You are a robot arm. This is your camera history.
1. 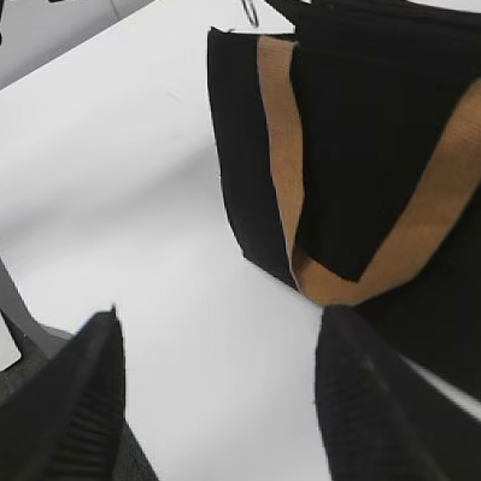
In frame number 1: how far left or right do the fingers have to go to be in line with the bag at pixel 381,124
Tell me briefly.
I'd say 3.3 inches right.
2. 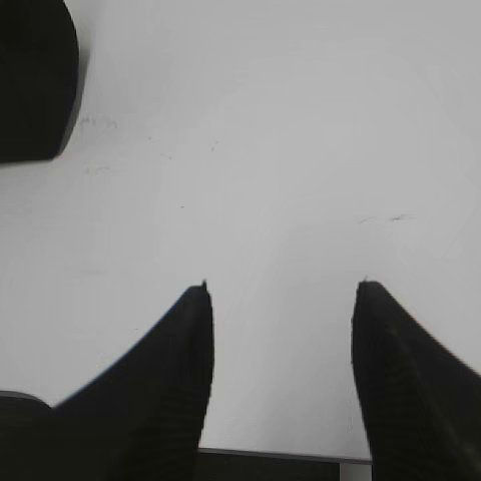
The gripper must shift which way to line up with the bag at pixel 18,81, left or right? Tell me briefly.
I'm going with left.
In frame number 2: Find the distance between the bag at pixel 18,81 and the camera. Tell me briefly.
14.3 inches, roughly.
